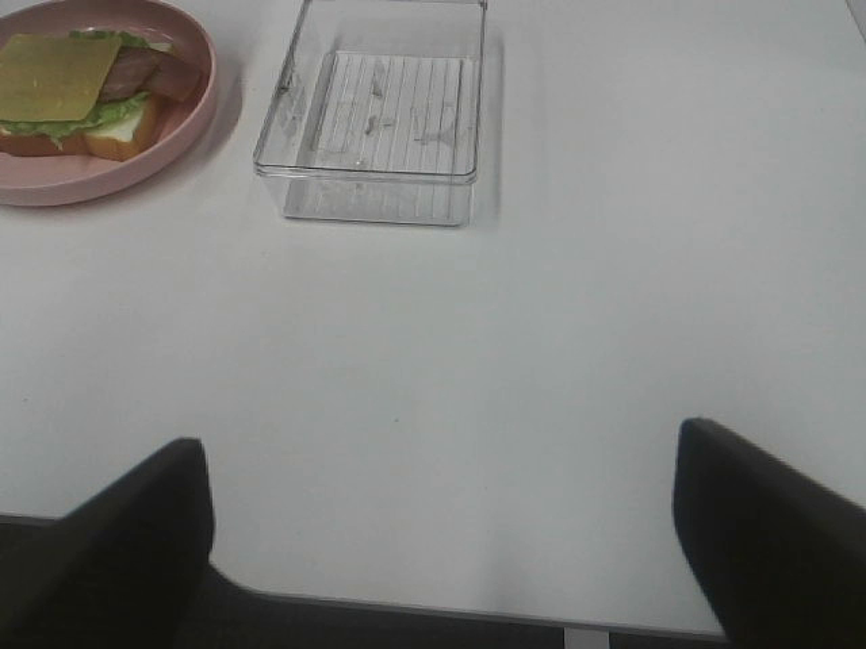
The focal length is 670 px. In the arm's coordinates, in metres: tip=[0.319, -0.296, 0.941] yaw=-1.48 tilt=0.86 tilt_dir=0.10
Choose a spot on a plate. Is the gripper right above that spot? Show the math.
Plate: at (58, 179)
Where the gripper would land: (428, 592)
Gap right in the image ≈ -0.238 m
Gap up in the image ≈ 0.251 m
Image right, in the arm's axes = (cos(yaw), sin(yaw)) = (cos(-1.48), sin(-1.48)) = (0.091, -0.996)
Image up, in the arm's axes = (-sin(yaw), cos(yaw)) = (0.996, 0.091)
Move = gap right · image right + gap up · image up = -0.238 · (0.091, -0.996) + 0.251 · (0.996, 0.091) = (0.228, 0.260) m
Goal = tip + move = (0.319, -0.296) + (0.228, 0.260) = (0.547, -0.036) m
Distance to move = √(0.228² + 0.260²) = 0.346 m
Lined up (within 0.02 m)? 0.346 ≥ 0.02, so no
